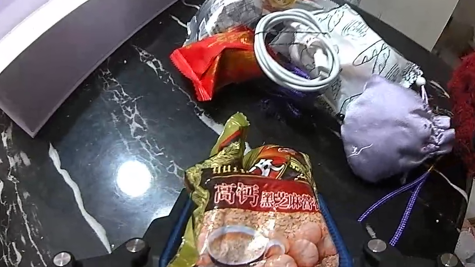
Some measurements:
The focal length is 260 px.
the red foil packet near [222, 59] span across = 1.8 inches
the crinkled snack bag near [258, 240] / the red foil packet near [222, 59] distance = 4.4 inches
the crinkled snack bag near [258, 240] depth (from camera) = 3.0 inches
